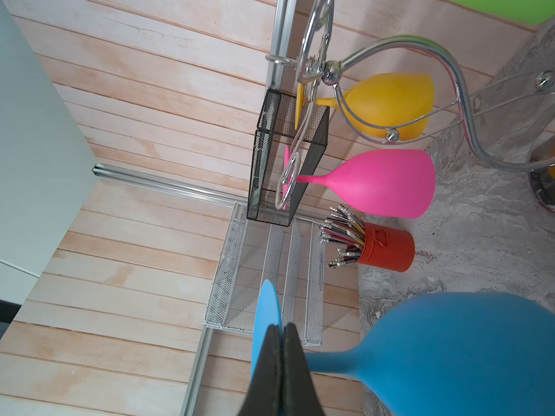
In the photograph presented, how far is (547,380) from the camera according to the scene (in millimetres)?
108

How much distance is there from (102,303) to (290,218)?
57.9cm

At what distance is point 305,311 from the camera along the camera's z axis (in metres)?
0.65

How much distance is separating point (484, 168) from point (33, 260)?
8.732 ft

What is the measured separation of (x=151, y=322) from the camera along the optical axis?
0.66 meters

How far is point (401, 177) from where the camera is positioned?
0.26 meters

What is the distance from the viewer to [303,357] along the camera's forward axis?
74 millimetres

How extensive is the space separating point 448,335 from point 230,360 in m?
0.67

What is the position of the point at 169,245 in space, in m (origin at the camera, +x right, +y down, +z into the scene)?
(-0.352, 0.116, 0.767)

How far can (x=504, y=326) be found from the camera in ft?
0.39

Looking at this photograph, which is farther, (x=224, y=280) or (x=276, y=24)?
(x=224, y=280)

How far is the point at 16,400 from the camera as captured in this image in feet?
1.82

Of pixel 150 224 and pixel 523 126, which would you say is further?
pixel 150 224

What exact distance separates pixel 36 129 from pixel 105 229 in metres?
1.02

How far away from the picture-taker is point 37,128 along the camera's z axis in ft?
4.17

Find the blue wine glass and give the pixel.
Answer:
(468, 359)

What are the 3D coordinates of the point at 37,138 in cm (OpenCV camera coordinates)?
(-132.5, -36.1, 129.5)

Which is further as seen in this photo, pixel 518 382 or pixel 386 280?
pixel 386 280
